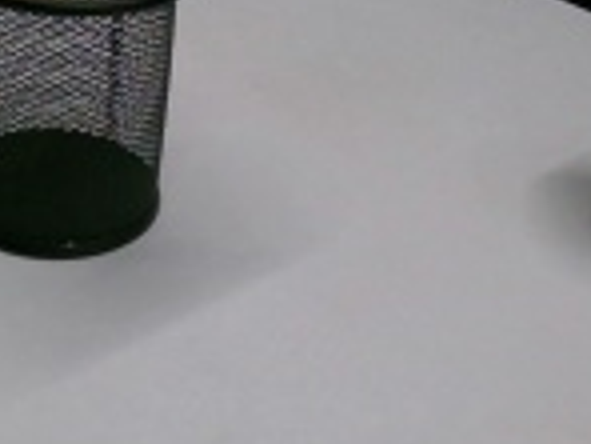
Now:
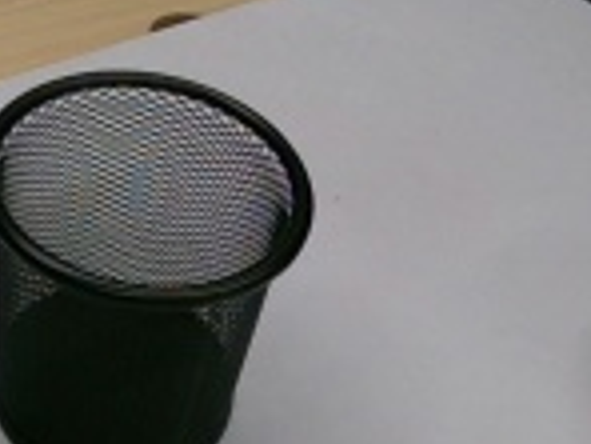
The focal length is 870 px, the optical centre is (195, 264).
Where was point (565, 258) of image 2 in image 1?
[463, 122]
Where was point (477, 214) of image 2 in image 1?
[383, 94]
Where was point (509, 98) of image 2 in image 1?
[414, 24]
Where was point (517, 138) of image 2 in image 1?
[421, 48]
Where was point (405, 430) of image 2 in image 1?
[314, 226]
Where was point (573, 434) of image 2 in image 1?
[467, 230]
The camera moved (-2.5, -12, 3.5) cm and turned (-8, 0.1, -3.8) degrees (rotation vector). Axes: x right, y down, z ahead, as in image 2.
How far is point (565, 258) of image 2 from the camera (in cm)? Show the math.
Match in image 1: (463, 122)
Lens distortion: small
Without the rotation = (463, 122) rotated by (8, -0.1, 3.8) degrees = (483, 13)
Parallax in y = 13 - 258 = -245 px
Pixels from centre = 13 - 264 = -251 px
Depth = (focal length * move down - pixels from centre * move ahead) / parallax = (870 * (-12) - (-251) * 3.5) / (-245) = (-10440 - (-878.5)) / (-245) = -9561.5 / (-245) = 39.0 cm
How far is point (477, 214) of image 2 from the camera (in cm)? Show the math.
Match in image 1: (383, 94)
Lens distortion: small
Without the rotation = (383, 94) rotated by (8, -0.1, 3.8) degrees = (404, -23)
Parallax in y = -23 - 214 = -237 px
Pixels from centre = -23 - 264 = -287 px
Depth = (focal length * move down - pixels from centre * move ahead) / parallax = (870 * (-12) - (-287) * 3.5) / (-237) = (-10440 - (-1004.5)) / (-237) = -9435.5 / (-237) = 39.8 cm
